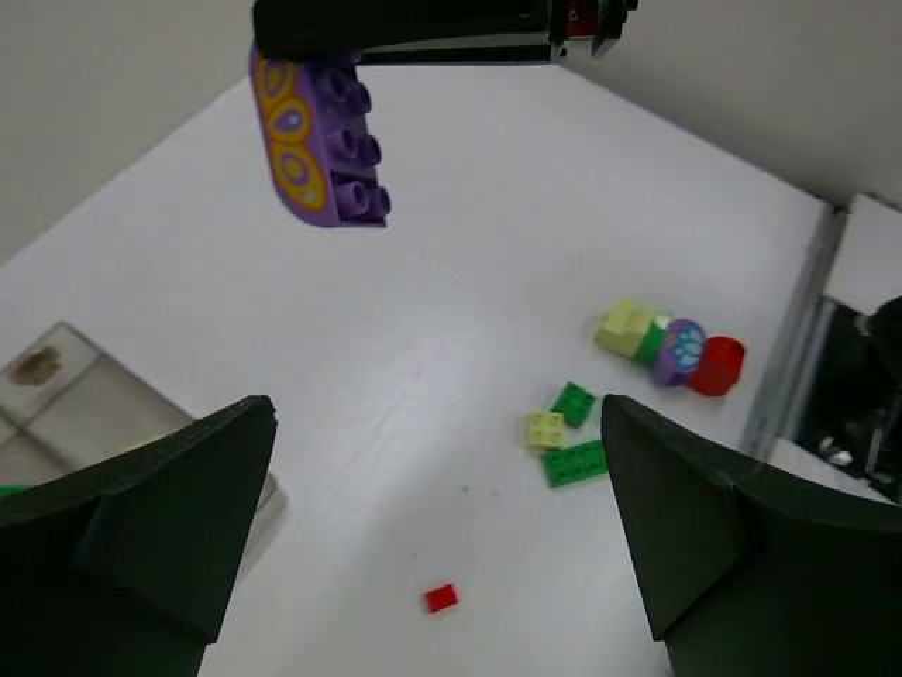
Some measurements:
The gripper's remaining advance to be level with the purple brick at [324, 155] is 5.4 centimetres.
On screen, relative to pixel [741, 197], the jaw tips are lower.
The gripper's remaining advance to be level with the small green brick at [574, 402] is 20.3 centimetres.
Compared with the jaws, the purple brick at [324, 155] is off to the left.
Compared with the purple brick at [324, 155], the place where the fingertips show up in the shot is lower.
